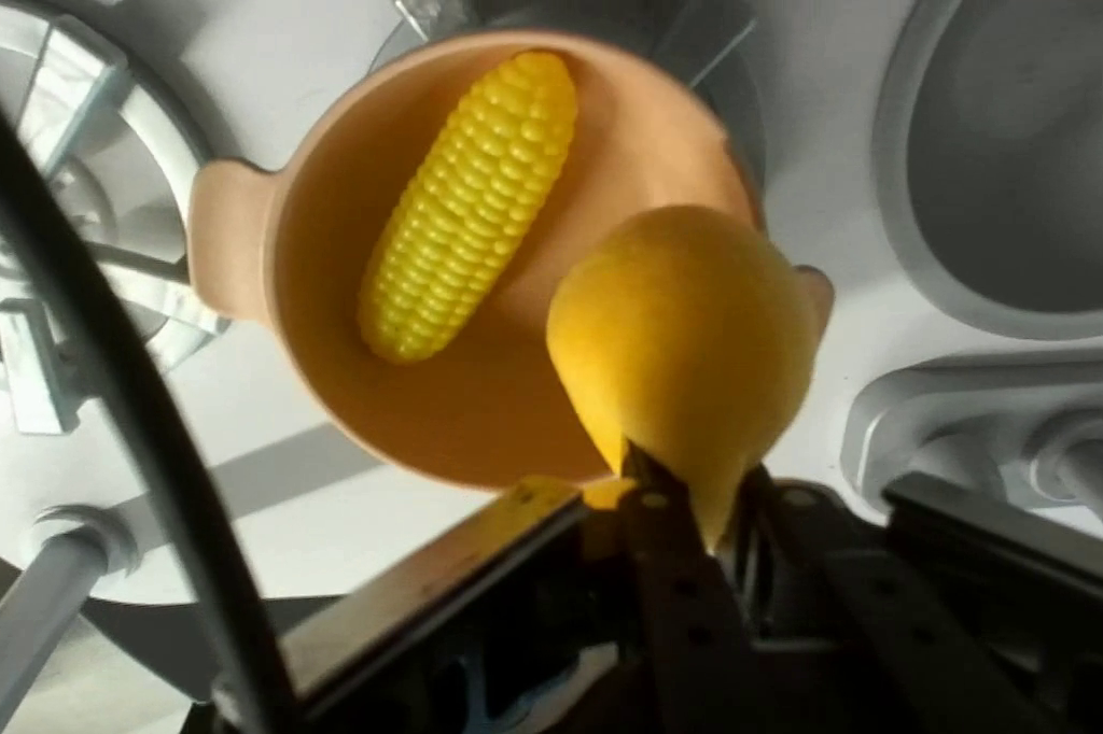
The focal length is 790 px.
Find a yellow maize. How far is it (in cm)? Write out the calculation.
Position in the image: (476, 192)
Endpoints: (416, 175), (523, 238)
Size in pixels = √((523 - 416)² + (238 - 175)²) = 124 px
Real size ≈ 3.0 cm
Distance from the camera = focal length · real size / size in pixels = 790 · 3.0 / 124 = 19.1 cm
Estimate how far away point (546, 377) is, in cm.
24.6
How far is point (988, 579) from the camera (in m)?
0.110
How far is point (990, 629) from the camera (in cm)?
11.1
